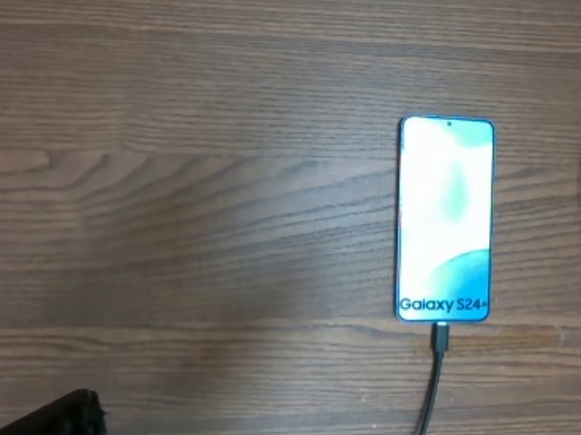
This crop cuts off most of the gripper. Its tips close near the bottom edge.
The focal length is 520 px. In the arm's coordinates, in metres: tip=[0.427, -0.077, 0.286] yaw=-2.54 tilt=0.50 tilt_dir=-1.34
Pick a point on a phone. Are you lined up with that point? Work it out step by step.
Phone: at (449, 142)
Spot straight below the gripper: (275, 283)
Offset right in the image ≈ 0.130 m
Offset up in the image ≈ 0.108 m
Image right, in the arm's axes = (cos(yaw), sin(yaw)) = (cos(-2.54), sin(-2.54)) = (-0.824, -0.566)
Image up, in the arm's axes = (-sin(yaw), cos(yaw)) = (0.566, -0.824)
Move = offset right × image right + offset up × image up = 0.130 × (-0.824, -0.566) + 0.108 × (0.566, -0.824) = (-0.046, -0.163) m
New position = tip + move = (0.427, -0.077) + (-0.046, -0.163) = (0.381, -0.240) m
Length of the move = √((-0.046)² + (-0.163)²) = 0.169 m
Lined up (within 0.02 m)? 0.169 ≥ 0.02, so no
